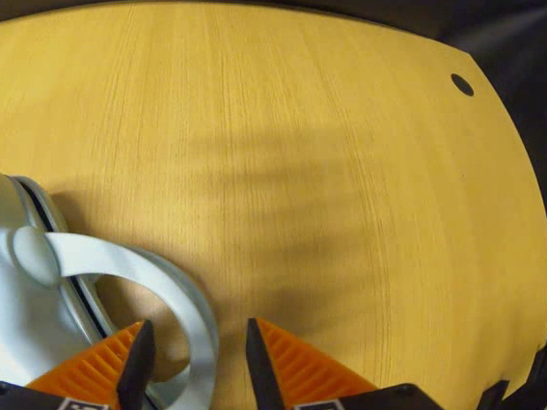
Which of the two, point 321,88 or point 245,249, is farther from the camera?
point 321,88

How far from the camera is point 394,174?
37.0 centimetres

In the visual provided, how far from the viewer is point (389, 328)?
1.004 ft

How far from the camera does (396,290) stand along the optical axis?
322 mm

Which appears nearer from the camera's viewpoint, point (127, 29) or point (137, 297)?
point (137, 297)

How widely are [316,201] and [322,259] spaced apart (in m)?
0.070

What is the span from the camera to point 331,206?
330 mm

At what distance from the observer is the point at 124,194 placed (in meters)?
0.273

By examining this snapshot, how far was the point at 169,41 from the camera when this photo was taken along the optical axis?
0.350 m

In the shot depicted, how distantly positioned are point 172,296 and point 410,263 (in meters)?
0.280

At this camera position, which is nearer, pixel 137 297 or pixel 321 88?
pixel 137 297

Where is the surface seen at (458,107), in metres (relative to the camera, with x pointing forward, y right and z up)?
(0.479, 0.359, 0.198)

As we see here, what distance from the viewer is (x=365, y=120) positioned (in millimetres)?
388

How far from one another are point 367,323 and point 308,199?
165 millimetres

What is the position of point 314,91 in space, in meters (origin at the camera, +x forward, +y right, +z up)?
(0.381, 0.060, 0.167)

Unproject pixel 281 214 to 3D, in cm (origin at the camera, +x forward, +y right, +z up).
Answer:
(31.1, 0.8, -1.1)

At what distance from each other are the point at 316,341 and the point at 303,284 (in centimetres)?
6.8

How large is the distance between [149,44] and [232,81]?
135mm

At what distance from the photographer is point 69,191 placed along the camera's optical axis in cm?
25.7

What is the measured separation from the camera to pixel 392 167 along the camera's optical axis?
37.3cm

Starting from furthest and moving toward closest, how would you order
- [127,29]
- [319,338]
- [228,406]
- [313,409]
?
1. [127,29]
2. [319,338]
3. [228,406]
4. [313,409]

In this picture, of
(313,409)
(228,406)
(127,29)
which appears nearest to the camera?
(313,409)

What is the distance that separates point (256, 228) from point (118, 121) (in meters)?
0.199
